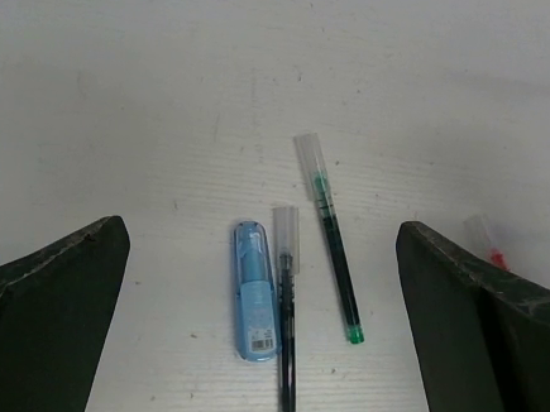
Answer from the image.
The distance separating the dark pen at (x=286, y=335) and the green pen at (x=335, y=259) is roughly 5.8 centimetres.
distance from the blue stick at (x=252, y=303) to the surface at (x=86, y=192) is roughly 12.1 centimetres
The distance of the surface at (x=109, y=17) from the surface at (x=438, y=121) is about 23.6 centimetres.
From the look of it, the dark pen at (x=286, y=335) is 31.8 centimetres from the camera.
From where the picture was taken, the blue stick at (x=252, y=303) is about 30.8 centimetres away.
The actual distance between the surface at (x=237, y=188) and the surface at (x=415, y=287) is close to 20.1 centimetres.
As the crow flies, the surface at (x=293, y=378) to the surface at (x=264, y=327) is 4.1 centimetres.
